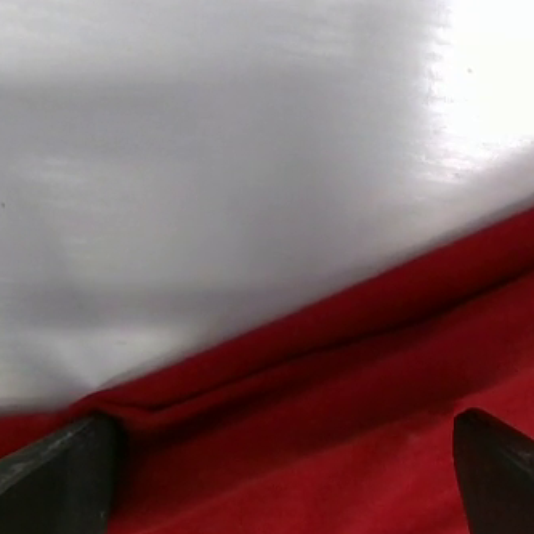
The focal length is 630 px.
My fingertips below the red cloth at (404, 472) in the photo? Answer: no
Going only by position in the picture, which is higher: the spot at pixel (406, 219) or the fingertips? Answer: the spot at pixel (406, 219)
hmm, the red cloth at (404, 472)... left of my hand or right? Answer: right
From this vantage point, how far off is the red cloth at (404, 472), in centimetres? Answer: 16.1 centimeters
